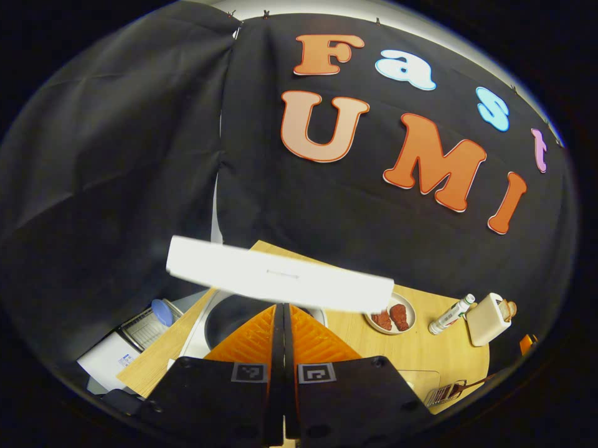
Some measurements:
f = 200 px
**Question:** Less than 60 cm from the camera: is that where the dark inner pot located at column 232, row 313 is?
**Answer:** Yes.

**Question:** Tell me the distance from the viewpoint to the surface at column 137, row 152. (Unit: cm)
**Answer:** Depth: 42.7 cm.

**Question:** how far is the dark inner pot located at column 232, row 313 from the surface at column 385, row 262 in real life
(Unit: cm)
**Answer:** 64.2 cm

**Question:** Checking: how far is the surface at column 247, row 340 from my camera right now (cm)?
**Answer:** I'd say 9.1 cm.

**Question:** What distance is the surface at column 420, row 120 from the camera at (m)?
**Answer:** Its depth is about 0.495 m.

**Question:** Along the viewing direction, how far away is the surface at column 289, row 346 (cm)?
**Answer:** About 8.6 cm from the camera.

